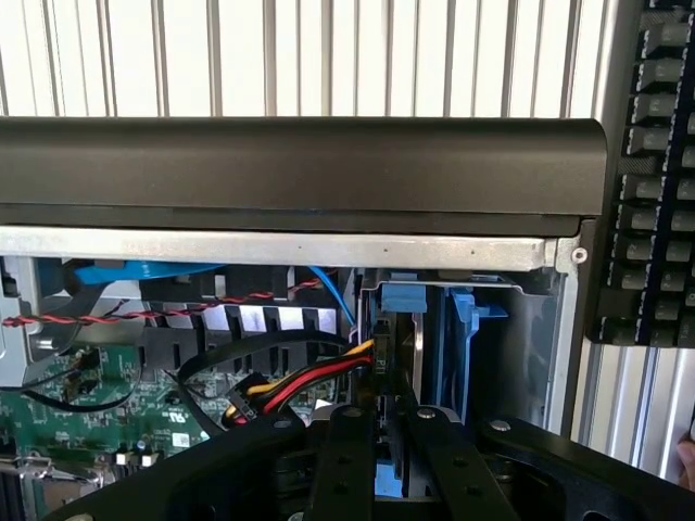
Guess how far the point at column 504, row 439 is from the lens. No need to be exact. 10 cm
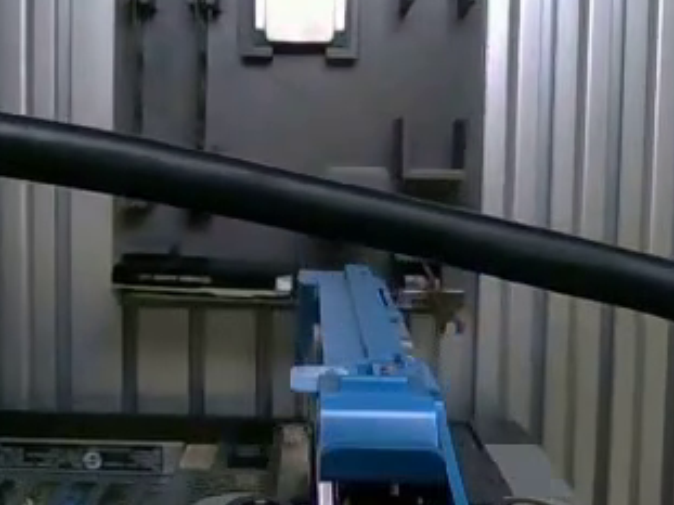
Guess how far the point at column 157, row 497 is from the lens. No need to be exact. 44 cm
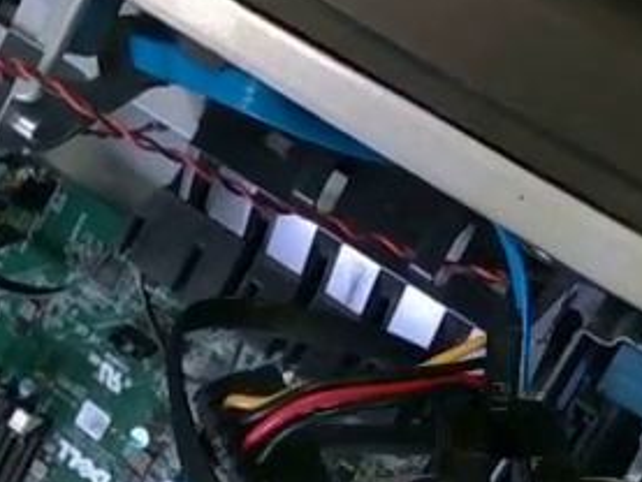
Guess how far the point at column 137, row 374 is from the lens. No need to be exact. 37 cm
